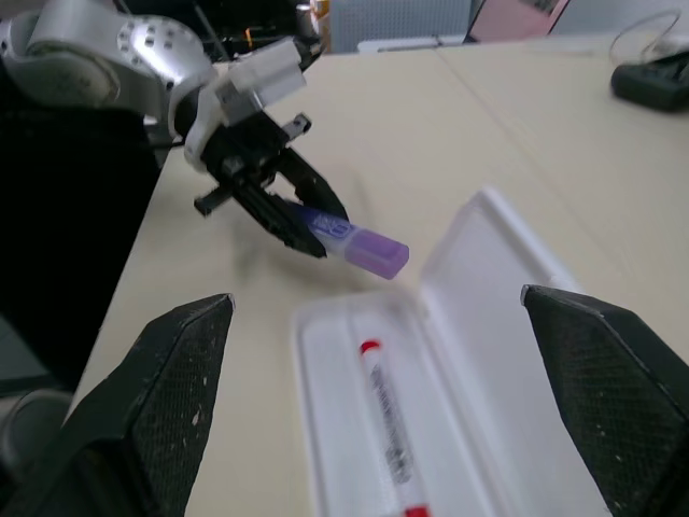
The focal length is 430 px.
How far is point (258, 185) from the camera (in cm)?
27.7
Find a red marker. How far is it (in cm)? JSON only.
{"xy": [398, 452], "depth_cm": 23.4}
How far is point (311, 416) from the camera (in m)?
0.251
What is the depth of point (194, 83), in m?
0.289
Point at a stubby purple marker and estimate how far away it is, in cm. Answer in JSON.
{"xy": [364, 248], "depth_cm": 26.0}
